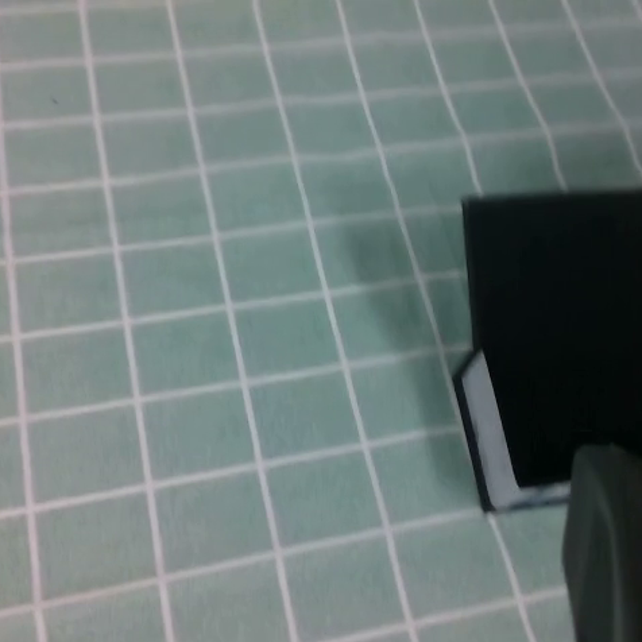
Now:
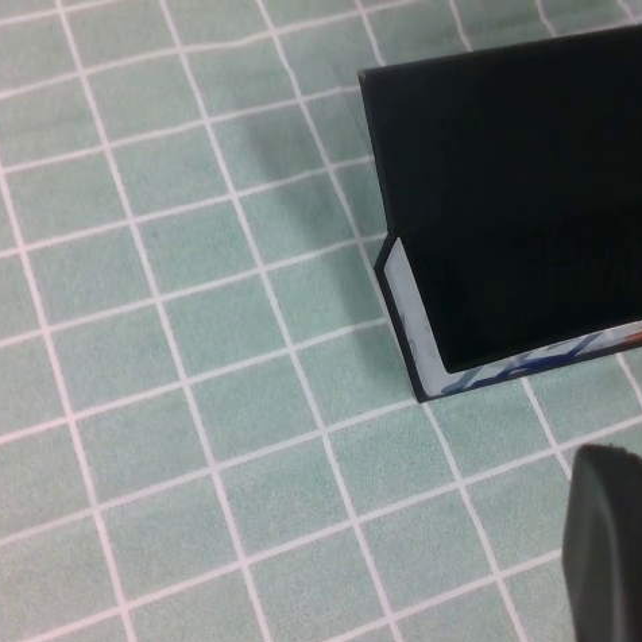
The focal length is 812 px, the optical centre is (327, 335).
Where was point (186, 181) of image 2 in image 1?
[284, 275]
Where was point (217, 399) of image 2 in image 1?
[289, 485]
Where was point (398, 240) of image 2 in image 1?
[480, 354]
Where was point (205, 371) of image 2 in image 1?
[281, 456]
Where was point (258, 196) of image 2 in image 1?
[349, 296]
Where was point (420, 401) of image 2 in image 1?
[486, 512]
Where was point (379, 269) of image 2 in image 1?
[457, 378]
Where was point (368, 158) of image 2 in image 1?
[458, 274]
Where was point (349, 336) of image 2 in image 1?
[422, 440]
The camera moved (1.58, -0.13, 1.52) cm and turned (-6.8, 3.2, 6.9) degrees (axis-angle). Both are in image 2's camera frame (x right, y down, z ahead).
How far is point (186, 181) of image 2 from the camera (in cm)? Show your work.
In image 1: (284, 275)
Lens distortion: small
With the camera's turn undone = (284, 275) rotated by (6.8, -3.2, -6.9) degrees = (224, 185)
Shift in x = 224 - 186 = 38 px
Pixels from centre = 224 - 327 = -103 px
Depth = (focal length * move right - pixels from centre * move ahead) / shift = (812 * 1.58 - (-103) * 1.52) / 38 = (1282.96 - (-156.56)) / 38 = 1439.52 / 38 = 37.9 cm
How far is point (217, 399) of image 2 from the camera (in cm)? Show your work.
In image 1: (289, 485)
Lens distortion: small
With the camera's turn undone = (289, 485) rotated by (6.8, -3.2, -6.9) degrees = (257, 394)
Shift in x = 257 - 217 = 40 px
Pixels from centre = 257 - 327 = -70 px
Depth = (focal length * move right - pixels from centre * move ahead) / shift = (812 * 1.58 - (-70) * 1.52) / 40 = (1282.96 - (-106.4)) / 40 = 1389.36 / 40 = 34.7 cm
